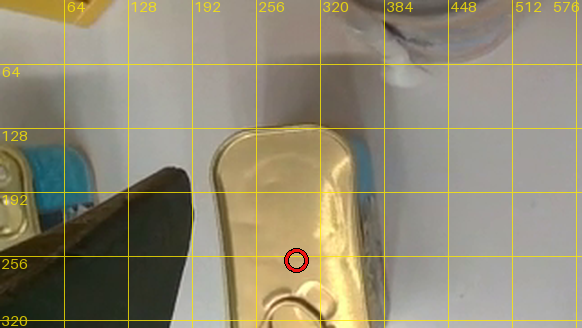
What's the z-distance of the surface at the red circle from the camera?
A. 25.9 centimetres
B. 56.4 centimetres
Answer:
A
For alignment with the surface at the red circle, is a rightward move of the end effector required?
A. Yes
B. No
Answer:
B
